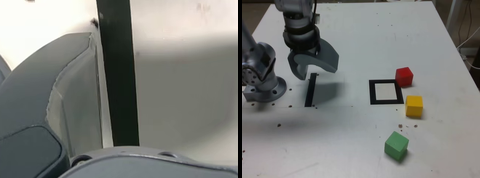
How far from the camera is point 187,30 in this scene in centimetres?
17.6

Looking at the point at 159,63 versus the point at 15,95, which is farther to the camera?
the point at 159,63

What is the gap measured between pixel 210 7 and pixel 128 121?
0.10 metres

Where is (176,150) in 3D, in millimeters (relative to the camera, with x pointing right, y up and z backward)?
(43, -47, -228)

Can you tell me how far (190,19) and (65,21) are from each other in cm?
7.7

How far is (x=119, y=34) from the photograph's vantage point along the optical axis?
17.8cm

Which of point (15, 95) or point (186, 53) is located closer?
point (15, 95)

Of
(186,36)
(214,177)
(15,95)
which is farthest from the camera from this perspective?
(186,36)

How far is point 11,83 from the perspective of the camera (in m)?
0.09

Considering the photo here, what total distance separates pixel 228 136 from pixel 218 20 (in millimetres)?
91

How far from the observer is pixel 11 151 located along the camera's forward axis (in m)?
0.07

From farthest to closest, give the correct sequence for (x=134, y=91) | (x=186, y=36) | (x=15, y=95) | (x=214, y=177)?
(x=134, y=91) → (x=186, y=36) → (x=15, y=95) → (x=214, y=177)

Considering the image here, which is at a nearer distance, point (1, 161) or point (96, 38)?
point (1, 161)

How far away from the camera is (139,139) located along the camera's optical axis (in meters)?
0.22

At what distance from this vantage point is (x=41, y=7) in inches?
6.66

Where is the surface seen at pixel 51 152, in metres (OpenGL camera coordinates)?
(-0.016, -0.015, -0.069)

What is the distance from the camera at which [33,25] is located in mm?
176

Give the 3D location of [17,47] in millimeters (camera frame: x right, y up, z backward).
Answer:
(-68, 28, -184)

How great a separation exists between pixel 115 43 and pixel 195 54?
0.05 m

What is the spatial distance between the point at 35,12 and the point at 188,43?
98mm

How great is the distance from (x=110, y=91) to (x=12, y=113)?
0.12 metres

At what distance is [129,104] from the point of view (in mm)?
206

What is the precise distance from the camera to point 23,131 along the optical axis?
7.4 cm
